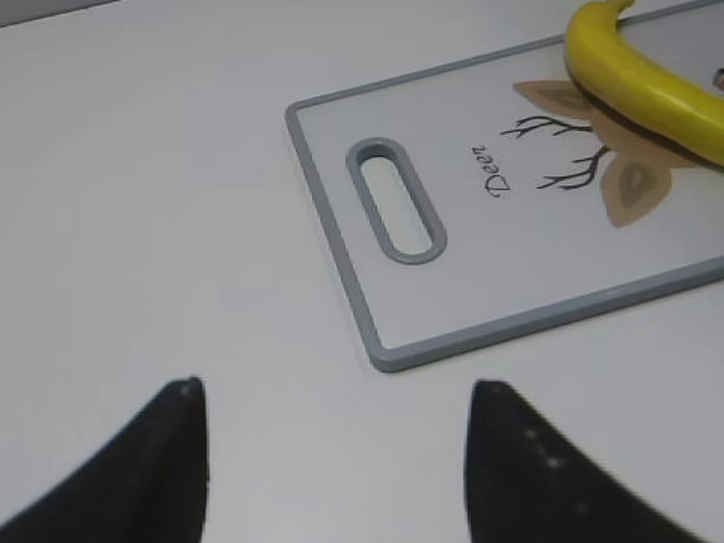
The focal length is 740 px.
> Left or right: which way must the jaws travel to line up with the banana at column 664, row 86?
right
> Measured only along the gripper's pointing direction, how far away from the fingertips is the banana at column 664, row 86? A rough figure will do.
Estimated 0.35 metres.
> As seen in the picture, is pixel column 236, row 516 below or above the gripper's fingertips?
In the picture, pixel column 236, row 516 is below the gripper's fingertips.
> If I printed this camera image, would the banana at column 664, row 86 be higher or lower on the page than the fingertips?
In the camera image, the banana at column 664, row 86 appears higher than the fingertips.
